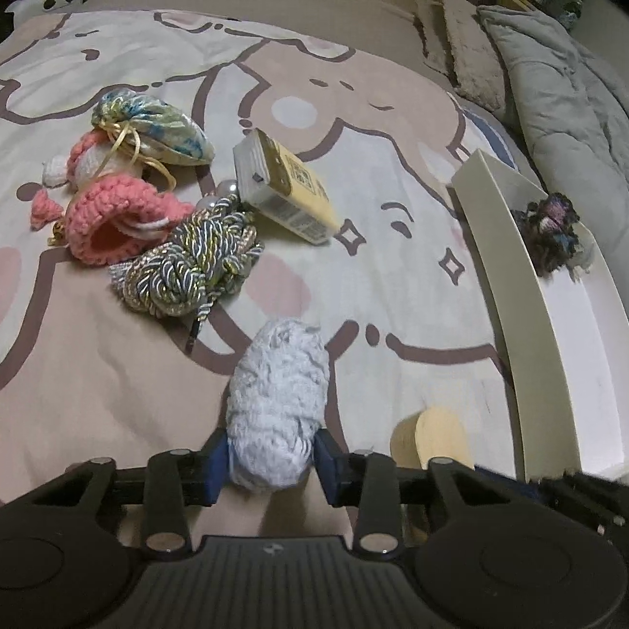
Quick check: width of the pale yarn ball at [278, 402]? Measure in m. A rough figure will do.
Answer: roughly 0.04 m
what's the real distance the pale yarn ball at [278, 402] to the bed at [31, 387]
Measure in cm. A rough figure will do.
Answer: roughly 12 cm
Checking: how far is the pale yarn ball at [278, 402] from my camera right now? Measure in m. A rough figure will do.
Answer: roughly 0.14 m
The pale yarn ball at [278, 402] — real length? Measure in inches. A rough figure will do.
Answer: roughly 3 in
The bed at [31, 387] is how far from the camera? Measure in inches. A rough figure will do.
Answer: roughly 6 in
